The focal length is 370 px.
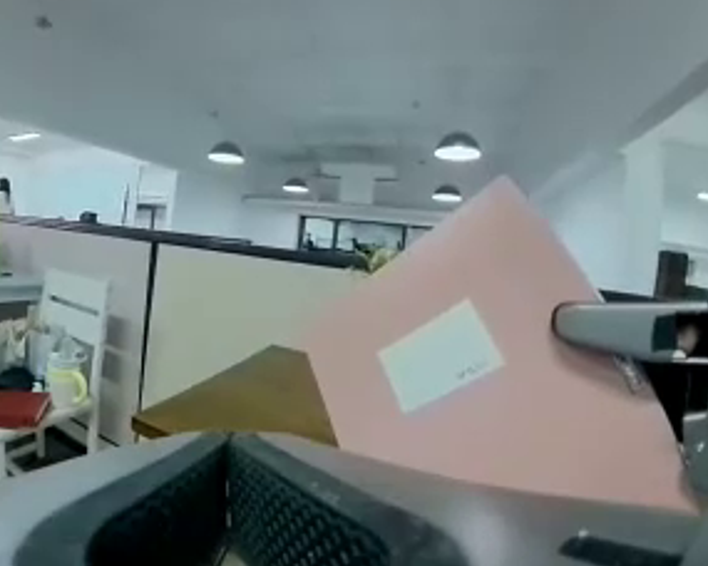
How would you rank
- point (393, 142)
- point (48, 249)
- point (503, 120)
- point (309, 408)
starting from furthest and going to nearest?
point (393, 142) > point (503, 120) > point (48, 249) > point (309, 408)

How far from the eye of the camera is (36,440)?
1110 millimetres

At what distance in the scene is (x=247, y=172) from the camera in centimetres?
684.7

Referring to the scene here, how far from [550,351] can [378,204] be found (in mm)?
6715

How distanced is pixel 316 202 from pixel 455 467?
22.816ft

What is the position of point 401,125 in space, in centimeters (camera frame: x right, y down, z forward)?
(80.6, -237.3, 565.9)

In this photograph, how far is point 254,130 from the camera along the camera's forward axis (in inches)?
231.84

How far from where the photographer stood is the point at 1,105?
95.36 inches

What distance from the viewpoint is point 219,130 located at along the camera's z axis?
5.532 metres

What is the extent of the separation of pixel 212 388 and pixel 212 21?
4.010 metres

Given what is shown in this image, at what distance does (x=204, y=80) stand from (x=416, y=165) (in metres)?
3.844

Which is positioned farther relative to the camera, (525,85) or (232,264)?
(525,85)

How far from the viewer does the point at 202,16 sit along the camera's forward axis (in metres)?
3.091

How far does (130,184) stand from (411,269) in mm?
5805

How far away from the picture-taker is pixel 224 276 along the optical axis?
1.109m

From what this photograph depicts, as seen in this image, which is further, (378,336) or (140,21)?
(140,21)

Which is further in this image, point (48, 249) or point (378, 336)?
point (48, 249)

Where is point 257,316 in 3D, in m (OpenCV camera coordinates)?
(-0.282, 0.103, 1.095)

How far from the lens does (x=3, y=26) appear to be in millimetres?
2058

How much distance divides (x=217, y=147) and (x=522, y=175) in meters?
4.279

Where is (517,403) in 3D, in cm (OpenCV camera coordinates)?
(11.5, 8.2, 26.5)

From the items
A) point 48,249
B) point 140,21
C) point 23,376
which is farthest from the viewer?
point 140,21

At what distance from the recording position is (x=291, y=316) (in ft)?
3.526
